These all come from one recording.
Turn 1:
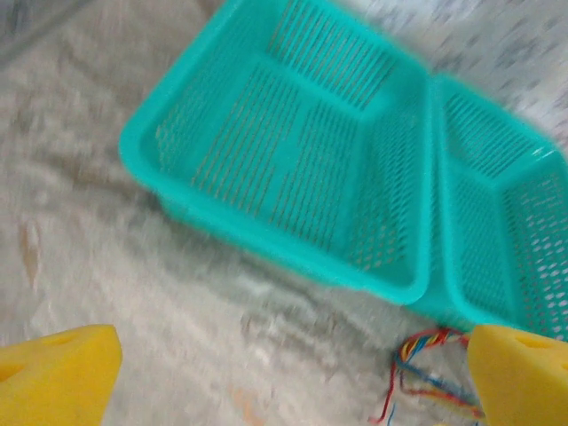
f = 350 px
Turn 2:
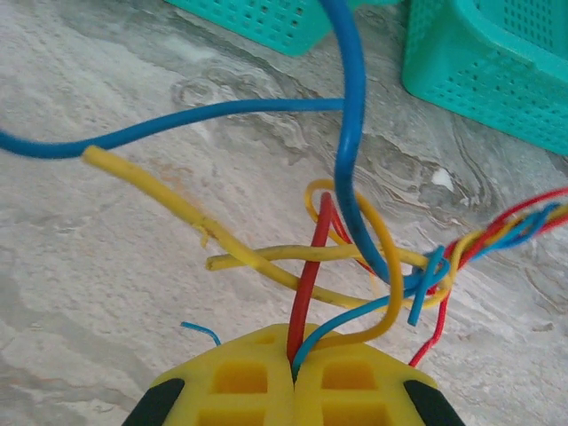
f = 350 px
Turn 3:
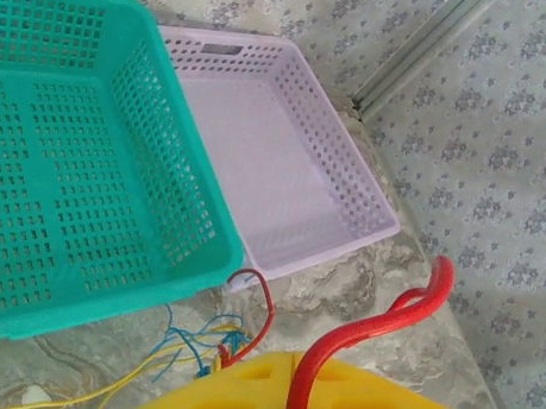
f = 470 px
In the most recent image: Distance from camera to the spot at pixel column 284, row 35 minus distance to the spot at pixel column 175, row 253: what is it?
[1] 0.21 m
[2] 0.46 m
[1] 0.21 m
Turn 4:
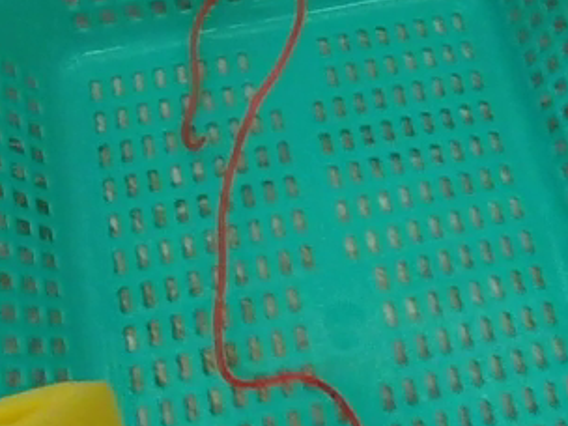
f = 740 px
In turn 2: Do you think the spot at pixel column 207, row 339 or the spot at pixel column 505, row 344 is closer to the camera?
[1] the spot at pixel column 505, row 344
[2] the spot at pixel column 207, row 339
[2] the spot at pixel column 207, row 339
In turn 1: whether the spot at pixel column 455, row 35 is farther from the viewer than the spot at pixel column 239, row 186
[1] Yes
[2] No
[1] Yes
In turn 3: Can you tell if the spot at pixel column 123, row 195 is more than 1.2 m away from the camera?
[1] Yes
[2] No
[2] No
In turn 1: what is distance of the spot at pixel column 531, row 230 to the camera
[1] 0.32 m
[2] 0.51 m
[2] 0.51 m
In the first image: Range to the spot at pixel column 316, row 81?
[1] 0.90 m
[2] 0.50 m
[2] 0.50 m
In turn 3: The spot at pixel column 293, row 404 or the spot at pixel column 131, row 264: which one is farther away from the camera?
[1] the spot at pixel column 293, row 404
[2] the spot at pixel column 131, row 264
[2] the spot at pixel column 131, row 264
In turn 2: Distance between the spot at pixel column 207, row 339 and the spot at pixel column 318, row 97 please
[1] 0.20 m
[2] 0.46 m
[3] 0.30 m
[1] 0.20 m
